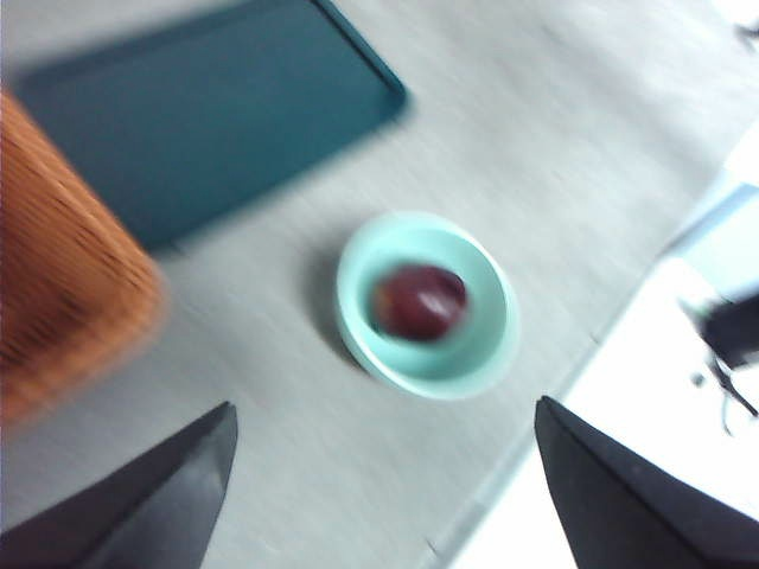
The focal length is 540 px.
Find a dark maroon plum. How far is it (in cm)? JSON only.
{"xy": [418, 301], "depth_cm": 33.6}
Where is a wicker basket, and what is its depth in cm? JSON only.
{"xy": [80, 287], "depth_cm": 29.3}
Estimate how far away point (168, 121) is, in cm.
37.5
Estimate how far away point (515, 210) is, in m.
0.474
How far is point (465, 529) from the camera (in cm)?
35.1
